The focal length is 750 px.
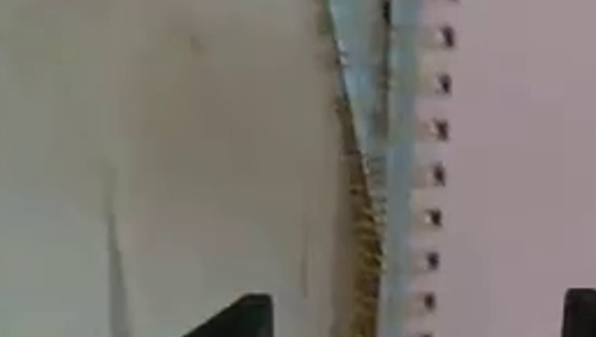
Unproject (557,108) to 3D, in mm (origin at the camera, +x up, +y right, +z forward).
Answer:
(13, 57, 161)

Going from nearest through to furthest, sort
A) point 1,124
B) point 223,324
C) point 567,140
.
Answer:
point 223,324
point 1,124
point 567,140

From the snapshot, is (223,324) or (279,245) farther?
(279,245)

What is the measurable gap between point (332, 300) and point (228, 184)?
0.037 meters

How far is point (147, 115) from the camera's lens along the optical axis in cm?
15.0

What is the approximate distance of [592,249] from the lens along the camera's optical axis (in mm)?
174

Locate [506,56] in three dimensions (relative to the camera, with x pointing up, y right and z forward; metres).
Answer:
(0.023, 0.043, 0.154)

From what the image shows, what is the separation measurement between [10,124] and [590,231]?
12.8 cm

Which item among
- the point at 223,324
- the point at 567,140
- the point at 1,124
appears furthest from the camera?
the point at 567,140

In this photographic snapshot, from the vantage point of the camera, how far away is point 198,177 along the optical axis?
0.510 ft

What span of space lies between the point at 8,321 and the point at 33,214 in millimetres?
23

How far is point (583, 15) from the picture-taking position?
0.159 metres

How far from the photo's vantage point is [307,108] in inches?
6.21

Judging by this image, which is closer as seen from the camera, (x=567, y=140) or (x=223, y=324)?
(x=223, y=324)

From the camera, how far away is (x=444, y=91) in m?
0.151

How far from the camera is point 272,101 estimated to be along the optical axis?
156mm

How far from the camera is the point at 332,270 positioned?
16.8 centimetres

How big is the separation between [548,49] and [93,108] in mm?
94

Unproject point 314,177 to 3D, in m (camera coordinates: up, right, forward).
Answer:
(-0.002, 0.004, 0.162)

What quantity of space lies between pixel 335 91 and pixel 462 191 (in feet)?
0.112

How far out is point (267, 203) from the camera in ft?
0.527
